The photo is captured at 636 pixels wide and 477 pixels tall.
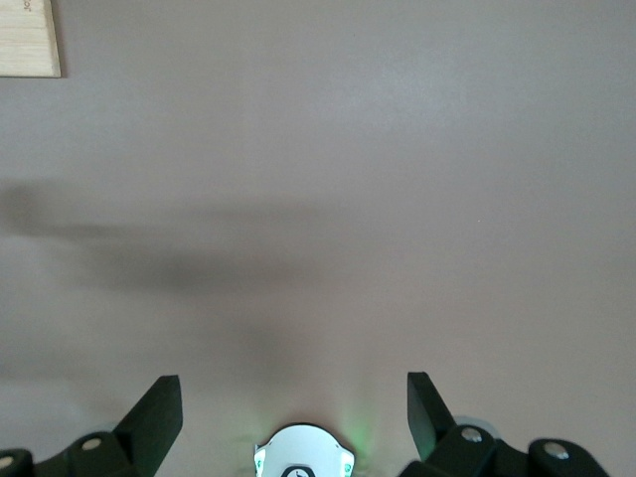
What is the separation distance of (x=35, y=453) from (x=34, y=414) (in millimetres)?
93

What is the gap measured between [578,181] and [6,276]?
3.159 feet

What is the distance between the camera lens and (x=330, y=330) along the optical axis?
0.664 metres

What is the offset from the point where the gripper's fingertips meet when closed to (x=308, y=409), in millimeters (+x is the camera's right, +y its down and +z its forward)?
(-11, 254, 544)

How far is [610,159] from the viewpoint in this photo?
0.568 meters

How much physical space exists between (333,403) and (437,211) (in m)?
0.393

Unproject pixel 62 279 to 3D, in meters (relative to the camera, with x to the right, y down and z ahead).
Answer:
(-0.453, 0.070, 0.668)

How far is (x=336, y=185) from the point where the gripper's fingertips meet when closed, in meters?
0.462

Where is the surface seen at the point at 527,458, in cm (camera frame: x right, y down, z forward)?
(5.4, 5.8, 10.0)

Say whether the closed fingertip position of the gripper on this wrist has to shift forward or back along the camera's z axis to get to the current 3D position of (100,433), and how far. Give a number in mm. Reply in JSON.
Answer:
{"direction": "back", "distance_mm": 55}

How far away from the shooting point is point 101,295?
67.2 cm

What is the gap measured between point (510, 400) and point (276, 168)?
1.883ft

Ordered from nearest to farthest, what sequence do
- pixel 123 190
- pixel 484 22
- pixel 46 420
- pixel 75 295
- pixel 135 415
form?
pixel 135 415
pixel 484 22
pixel 123 190
pixel 75 295
pixel 46 420

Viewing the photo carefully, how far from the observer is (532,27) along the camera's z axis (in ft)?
1.738

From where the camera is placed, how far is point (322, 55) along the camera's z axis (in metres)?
0.554

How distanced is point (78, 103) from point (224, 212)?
10.93 inches

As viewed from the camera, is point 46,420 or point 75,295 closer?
point 75,295

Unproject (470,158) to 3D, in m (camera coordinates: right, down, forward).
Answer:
(0.227, -0.123, 0.579)

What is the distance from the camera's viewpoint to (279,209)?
0.615m

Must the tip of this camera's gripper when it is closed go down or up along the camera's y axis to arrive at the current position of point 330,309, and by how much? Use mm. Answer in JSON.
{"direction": "down", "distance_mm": 58}

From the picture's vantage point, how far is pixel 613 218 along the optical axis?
589 millimetres

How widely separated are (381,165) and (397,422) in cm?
46.8

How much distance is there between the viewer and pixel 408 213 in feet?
1.986

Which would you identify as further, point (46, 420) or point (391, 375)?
point (46, 420)

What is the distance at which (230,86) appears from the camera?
57.2cm

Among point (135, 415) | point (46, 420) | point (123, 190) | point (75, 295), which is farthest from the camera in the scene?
point (46, 420)

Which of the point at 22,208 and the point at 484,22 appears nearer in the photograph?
the point at 484,22
